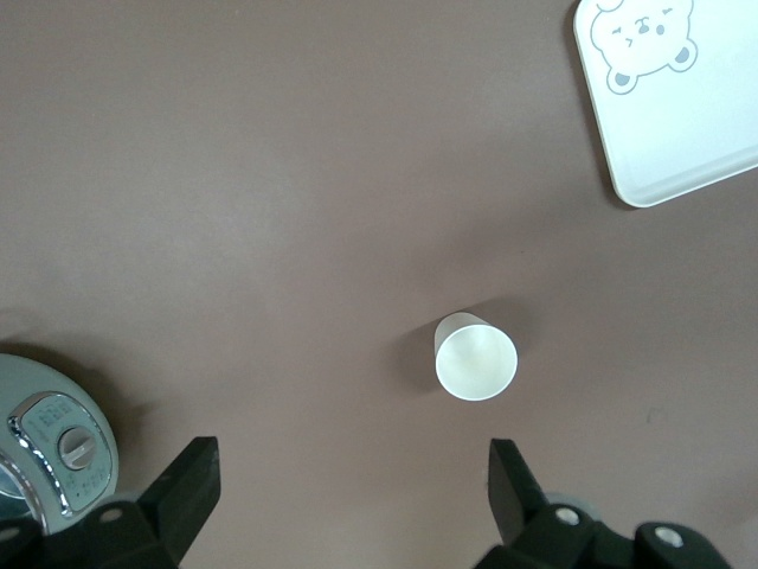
Query: gripper pushed 0.7m where it points... still short of the cup? (yes/no)
Result: No
Query: What lateral offset do the fingertips have to make up to be aligned with the cup? Use a full sentence.
Result: In the left-right direction, the cup is displaced from the claw by 0.119m right.
